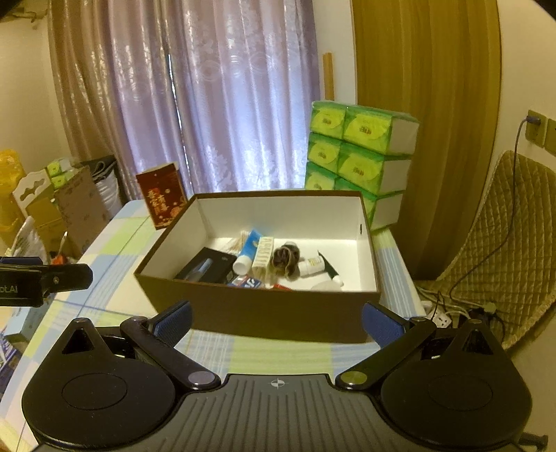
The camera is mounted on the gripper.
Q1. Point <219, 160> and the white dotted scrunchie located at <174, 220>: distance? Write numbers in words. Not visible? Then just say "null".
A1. null

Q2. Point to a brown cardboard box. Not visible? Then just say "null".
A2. <264, 313>

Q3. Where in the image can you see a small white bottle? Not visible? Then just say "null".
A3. <311, 266>

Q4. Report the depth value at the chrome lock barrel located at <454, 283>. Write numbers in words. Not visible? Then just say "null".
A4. null

